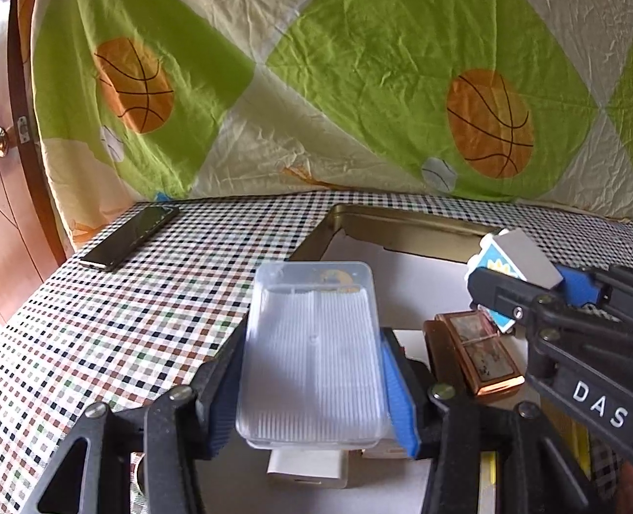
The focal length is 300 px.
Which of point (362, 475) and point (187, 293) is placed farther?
point (187, 293)

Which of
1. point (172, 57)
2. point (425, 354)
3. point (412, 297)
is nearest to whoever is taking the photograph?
point (425, 354)

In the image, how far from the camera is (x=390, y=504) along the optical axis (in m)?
0.107

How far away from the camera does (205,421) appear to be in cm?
6.6

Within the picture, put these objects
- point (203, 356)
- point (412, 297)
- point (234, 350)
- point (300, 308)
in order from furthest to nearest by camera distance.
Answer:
point (412, 297)
point (203, 356)
point (300, 308)
point (234, 350)

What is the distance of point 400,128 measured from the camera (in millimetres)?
364

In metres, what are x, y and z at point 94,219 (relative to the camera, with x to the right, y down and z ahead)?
(-0.421, -0.073, 0.453)

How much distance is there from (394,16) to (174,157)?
35.6 cm

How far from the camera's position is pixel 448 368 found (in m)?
0.159

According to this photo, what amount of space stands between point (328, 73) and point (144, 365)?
37.2 cm

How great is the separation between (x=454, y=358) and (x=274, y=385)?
126 mm

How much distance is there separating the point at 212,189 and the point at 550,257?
0.478m

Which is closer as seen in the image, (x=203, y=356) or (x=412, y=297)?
(x=203, y=356)

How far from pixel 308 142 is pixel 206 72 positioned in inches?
7.00

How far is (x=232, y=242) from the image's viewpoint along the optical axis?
337 mm

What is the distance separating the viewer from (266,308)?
117 millimetres

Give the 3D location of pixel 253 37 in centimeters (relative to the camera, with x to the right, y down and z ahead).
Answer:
(-8.0, -28.2, 30.3)

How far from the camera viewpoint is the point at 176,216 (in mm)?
404

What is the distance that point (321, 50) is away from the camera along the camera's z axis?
0.308 metres

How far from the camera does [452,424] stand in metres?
0.062

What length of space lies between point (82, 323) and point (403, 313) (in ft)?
0.964

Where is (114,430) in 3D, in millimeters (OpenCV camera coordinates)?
(-56, 48, 59)

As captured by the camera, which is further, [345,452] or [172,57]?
[172,57]
